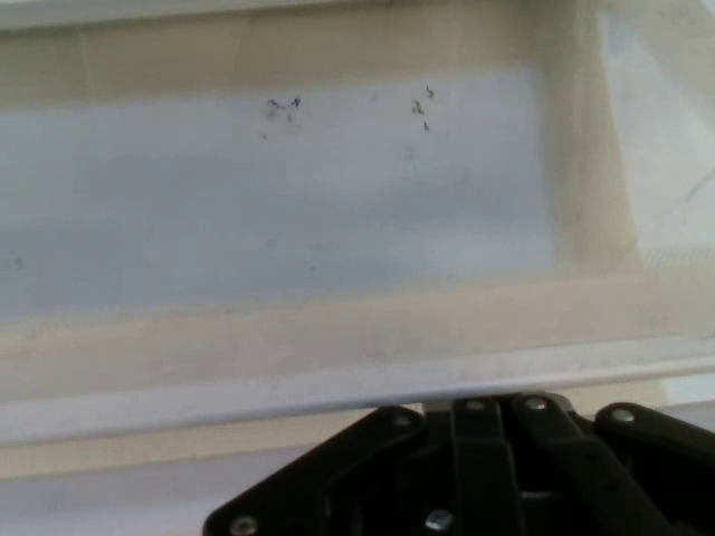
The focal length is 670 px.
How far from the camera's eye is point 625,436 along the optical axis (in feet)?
0.420
